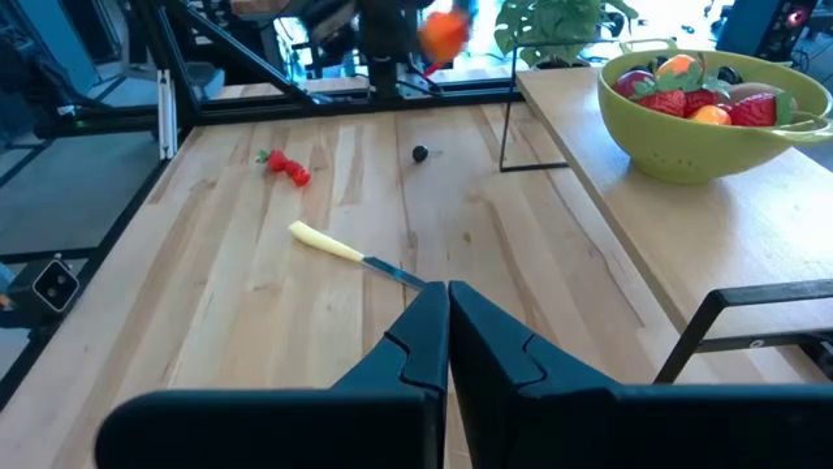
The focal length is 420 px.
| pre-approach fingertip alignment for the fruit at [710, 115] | 187 mm right / 31 mm up |
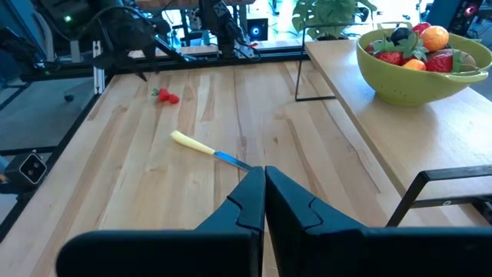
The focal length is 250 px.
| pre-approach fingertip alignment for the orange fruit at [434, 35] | 212 mm right / 66 mm up |
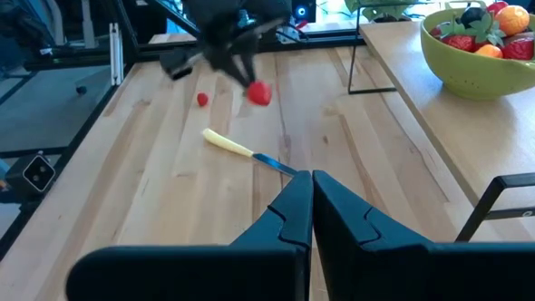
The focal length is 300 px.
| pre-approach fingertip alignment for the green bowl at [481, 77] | 178 mm right / 10 mm up |
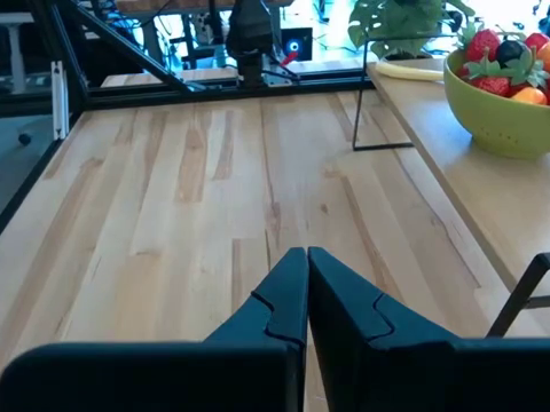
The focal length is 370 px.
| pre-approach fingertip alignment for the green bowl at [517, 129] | 177 mm right / 9 mm up |
